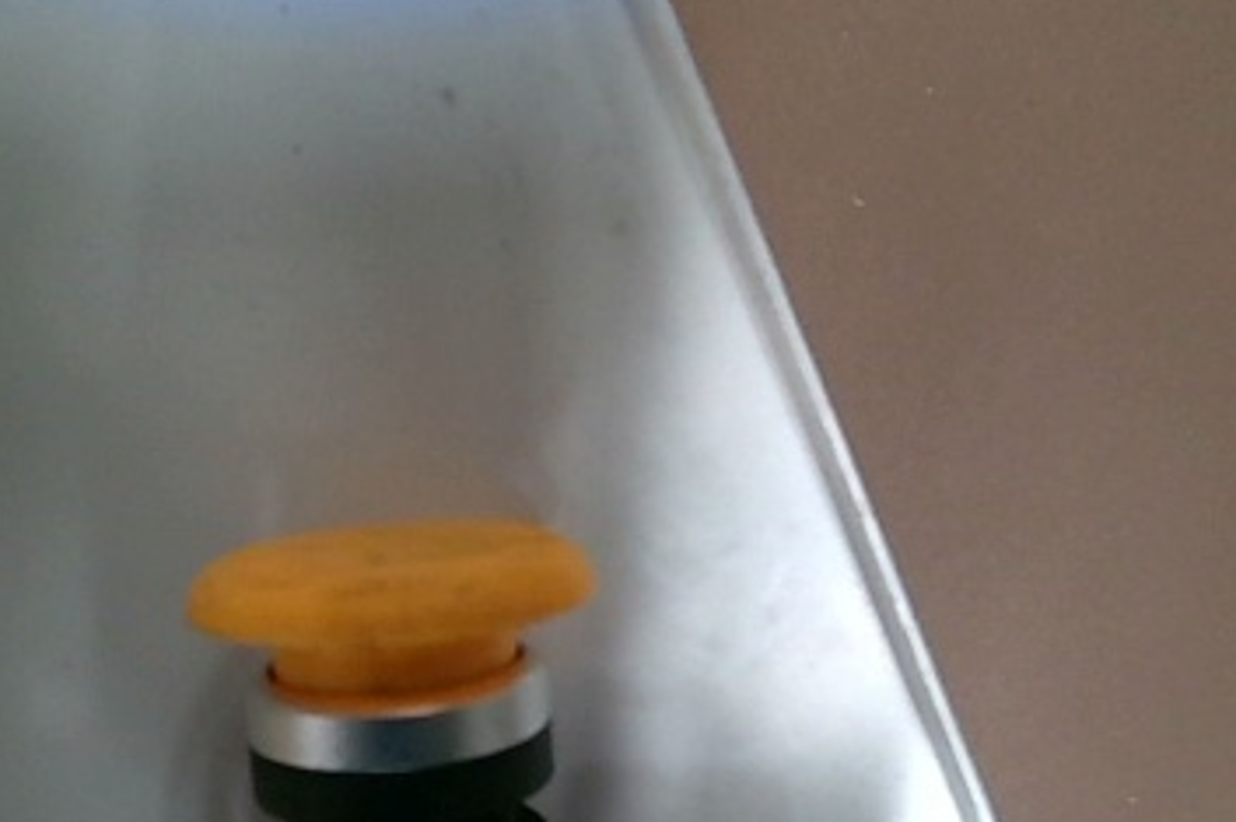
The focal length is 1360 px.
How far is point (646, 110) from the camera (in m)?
0.147
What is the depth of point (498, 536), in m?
0.138
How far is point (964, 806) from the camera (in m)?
0.164
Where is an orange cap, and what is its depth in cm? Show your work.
Pixel: (383, 617)
Endpoints: (206, 632), (579, 603)
Apparent span = sqrt((579 - 206)^2 + (632 - 603)^2) = 374 px
True span: about 3.5 cm
Distance from the camera = focal length * true span / apparent span = 1360 * 3.5 / 374 = 12.7 cm
